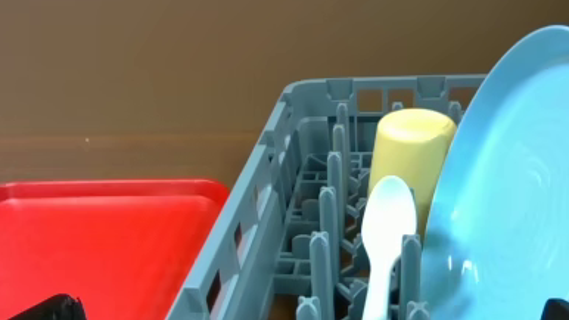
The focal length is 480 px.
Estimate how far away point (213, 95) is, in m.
0.638
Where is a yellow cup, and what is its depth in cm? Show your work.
Location: (416, 130)
Opposite edges: (373, 156), (439, 177)
Size in the image = √((439 - 373)² + (177 - 156)²) = 69 px
Actual size ≈ 4.6 cm
Depth = focal length × actual size / size in the image = 480 × 4.6 / 69 = 32.0 cm
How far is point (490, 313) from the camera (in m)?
0.254
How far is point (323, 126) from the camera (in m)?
0.501
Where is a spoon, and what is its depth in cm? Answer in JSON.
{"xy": [389, 221], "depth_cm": 28.4}
